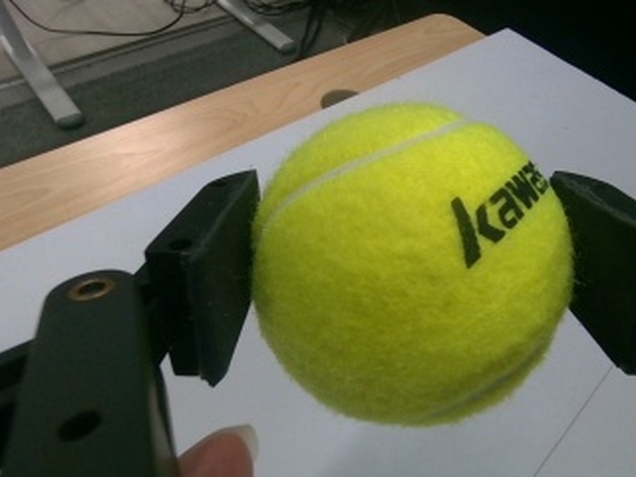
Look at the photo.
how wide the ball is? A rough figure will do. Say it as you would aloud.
seven centimetres
